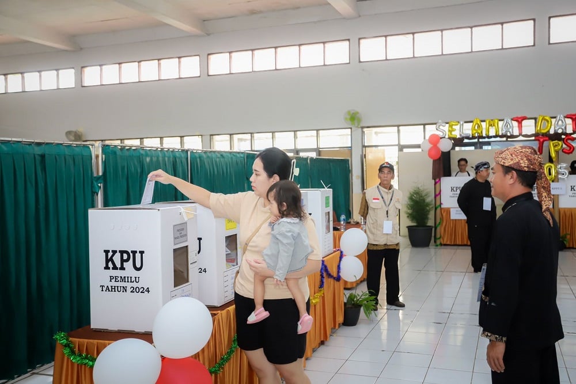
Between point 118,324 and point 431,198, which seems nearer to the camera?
point 118,324

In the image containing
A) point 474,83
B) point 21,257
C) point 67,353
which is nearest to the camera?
point 67,353

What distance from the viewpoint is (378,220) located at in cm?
557

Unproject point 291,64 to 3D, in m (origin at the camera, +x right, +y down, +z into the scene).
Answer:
(0.08, -3.18, 12.63)

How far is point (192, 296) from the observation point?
2623 mm

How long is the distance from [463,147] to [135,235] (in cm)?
1024

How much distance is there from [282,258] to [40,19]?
12733 mm

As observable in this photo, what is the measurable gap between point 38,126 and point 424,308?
13276 millimetres

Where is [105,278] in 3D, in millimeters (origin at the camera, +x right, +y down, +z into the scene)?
(-868, 413, 2412)

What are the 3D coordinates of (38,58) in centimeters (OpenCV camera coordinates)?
(-737, -395, 1503)

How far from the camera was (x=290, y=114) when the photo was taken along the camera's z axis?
12656 millimetres

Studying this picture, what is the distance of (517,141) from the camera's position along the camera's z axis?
10.7 metres

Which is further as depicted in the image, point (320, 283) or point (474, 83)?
point (474, 83)

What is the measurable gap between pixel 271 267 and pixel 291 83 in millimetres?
10712

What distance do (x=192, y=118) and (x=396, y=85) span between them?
5394mm

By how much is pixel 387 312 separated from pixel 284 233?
372 cm

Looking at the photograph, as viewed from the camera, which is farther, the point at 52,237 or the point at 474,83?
the point at 474,83

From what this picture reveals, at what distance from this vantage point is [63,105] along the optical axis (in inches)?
582

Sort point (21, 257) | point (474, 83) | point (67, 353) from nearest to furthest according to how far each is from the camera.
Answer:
point (67, 353)
point (21, 257)
point (474, 83)

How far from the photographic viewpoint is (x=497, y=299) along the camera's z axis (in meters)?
2.04

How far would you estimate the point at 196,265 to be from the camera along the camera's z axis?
2646mm

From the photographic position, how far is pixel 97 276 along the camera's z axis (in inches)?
95.4

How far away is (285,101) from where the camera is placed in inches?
499
